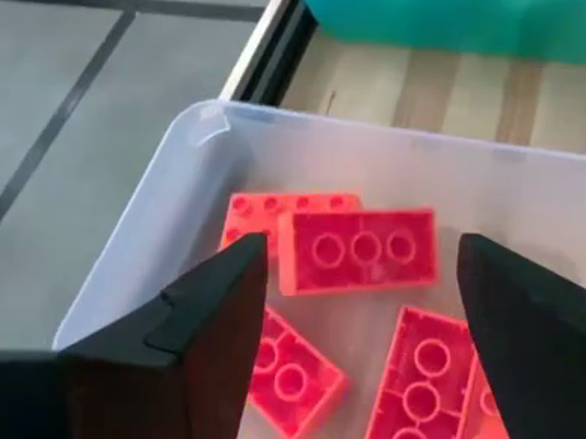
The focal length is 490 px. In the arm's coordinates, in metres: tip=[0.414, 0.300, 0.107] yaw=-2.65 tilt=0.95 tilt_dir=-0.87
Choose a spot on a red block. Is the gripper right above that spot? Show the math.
Red block: at (422, 394)
Spot straight below the gripper: (425, 351)
Error right in the picture: about -0.003 m
Error up in the picture: about -0.014 m
Picture right, in the arm's axes = (cos(yaw), sin(yaw)) = (cos(-2.65), sin(-2.65)) = (-0.882, -0.472)
Picture up, in the arm's axes = (-sin(yaw), cos(yaw)) = (0.472, -0.882)
Move = error right * picture right + error up * picture up = -0.003 * (-0.882, -0.472) + (-0.014) * (0.472, -0.882) = (-0.004, 0.014) m
Target = tip + move = (0.414, 0.300) + (-0.004, 0.014) = (0.410, 0.314) m
Length of the move = sqrt((-0.004)^2 + 0.014^2) = 0.015 m
Lined up (within 0.02 m)? 0.015 < 0.02, so yes
